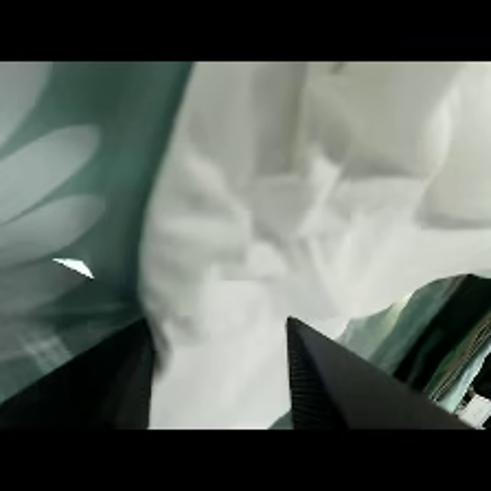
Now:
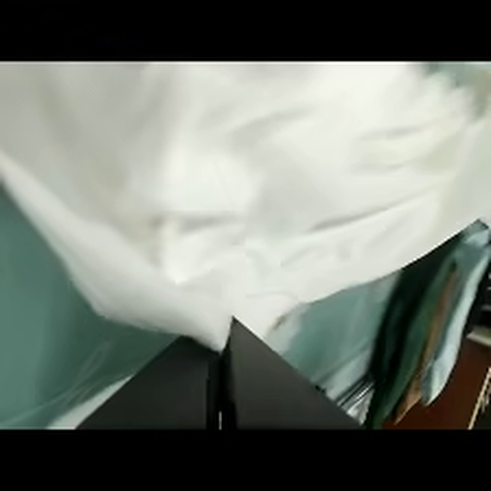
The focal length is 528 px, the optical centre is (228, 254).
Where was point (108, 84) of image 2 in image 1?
out of view
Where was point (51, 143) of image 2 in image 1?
out of view
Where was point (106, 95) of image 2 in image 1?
out of view
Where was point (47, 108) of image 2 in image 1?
out of view
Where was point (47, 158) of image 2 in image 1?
out of view
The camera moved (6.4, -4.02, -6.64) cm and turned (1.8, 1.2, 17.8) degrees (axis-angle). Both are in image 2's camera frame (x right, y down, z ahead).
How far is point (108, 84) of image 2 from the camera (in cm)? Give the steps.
Match in image 1: out of view, so can't triangulate
Estimated depth ≈ 20.7 cm
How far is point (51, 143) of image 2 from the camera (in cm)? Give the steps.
Match in image 1: out of view, so can't triangulate
Estimated depth ≈ 19.6 cm
